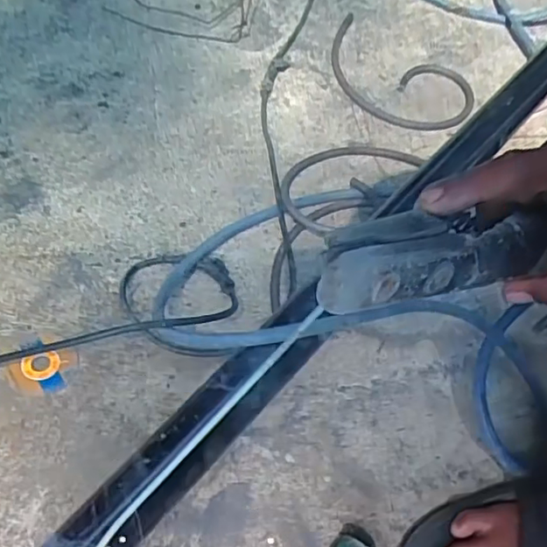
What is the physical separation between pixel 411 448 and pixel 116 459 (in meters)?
0.249

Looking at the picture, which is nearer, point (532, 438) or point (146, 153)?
point (532, 438)

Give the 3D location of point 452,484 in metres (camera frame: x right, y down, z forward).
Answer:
(0.150, 0.178, 0.473)

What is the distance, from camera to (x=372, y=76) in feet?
2.609

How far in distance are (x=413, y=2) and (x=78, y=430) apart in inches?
30.92

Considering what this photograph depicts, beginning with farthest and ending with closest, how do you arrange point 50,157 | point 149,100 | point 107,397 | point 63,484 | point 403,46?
point 403,46 → point 149,100 → point 50,157 → point 107,397 → point 63,484

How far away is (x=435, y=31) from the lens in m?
0.873

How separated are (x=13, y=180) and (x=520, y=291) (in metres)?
0.523

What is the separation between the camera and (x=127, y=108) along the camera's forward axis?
71.3cm

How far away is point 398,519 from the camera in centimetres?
45.2

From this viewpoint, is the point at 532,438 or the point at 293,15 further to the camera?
the point at 293,15

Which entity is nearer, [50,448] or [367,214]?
[50,448]

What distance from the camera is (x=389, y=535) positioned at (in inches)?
17.46

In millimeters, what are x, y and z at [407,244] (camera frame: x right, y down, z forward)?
(55, -11, 244)

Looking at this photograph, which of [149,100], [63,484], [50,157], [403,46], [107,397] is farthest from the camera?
[403,46]

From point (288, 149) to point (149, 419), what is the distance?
36.2cm

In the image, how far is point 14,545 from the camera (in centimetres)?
41.2

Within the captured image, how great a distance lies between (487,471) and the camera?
484 millimetres

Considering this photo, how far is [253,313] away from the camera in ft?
1.824

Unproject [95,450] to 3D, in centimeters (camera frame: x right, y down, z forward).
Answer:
(-14.6, 14.6, 46.0)

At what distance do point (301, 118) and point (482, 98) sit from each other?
0.794 feet

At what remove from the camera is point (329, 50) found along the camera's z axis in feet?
2.719
